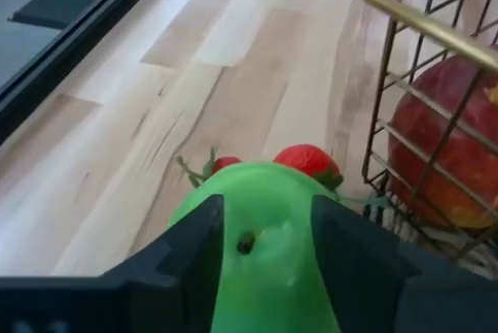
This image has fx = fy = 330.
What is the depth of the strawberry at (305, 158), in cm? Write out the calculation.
Physical span ~ 3.5 cm
Endpoints: (285, 148), (342, 178)
Apparent span = sqrt((342 - 285)**2 + (178 - 148)**2) = 64 px
Distance = focal length * physical span / apparent span = 330 * 3.5 / 64 = 18.0 cm
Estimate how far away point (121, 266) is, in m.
0.062
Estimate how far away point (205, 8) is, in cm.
33.2
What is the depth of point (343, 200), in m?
0.197
